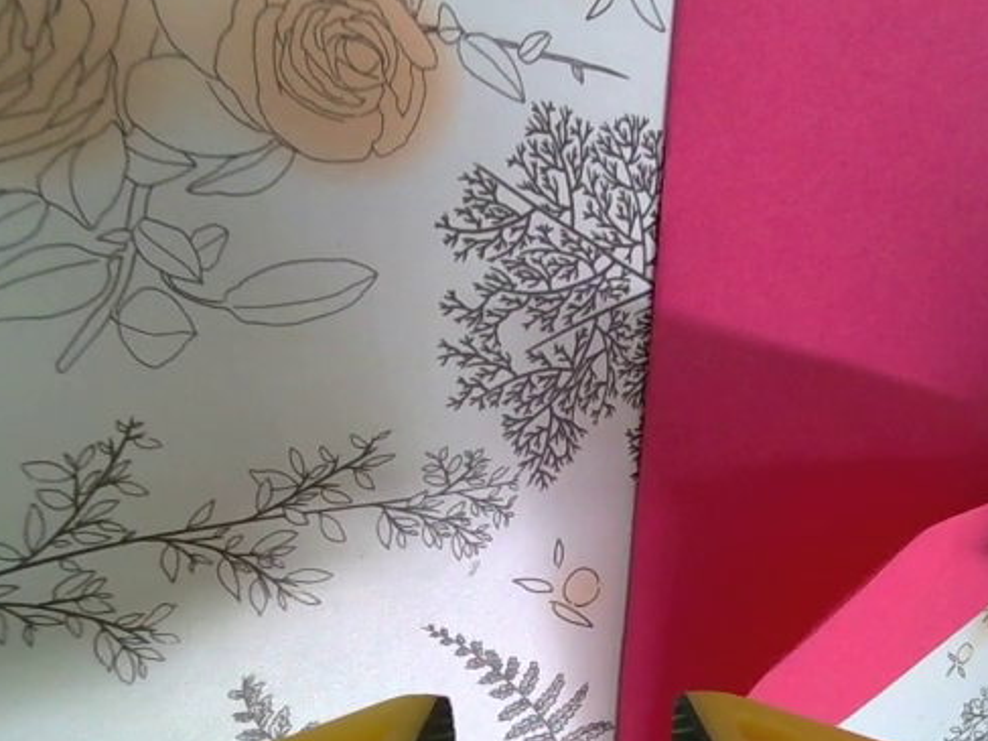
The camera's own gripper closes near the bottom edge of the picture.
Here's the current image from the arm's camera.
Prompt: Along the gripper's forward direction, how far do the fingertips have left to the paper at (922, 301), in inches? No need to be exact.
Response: Close to 3 in.

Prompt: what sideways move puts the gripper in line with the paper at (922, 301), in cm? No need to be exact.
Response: That's 7 cm right.

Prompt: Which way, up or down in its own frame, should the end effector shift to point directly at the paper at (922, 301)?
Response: Move up.

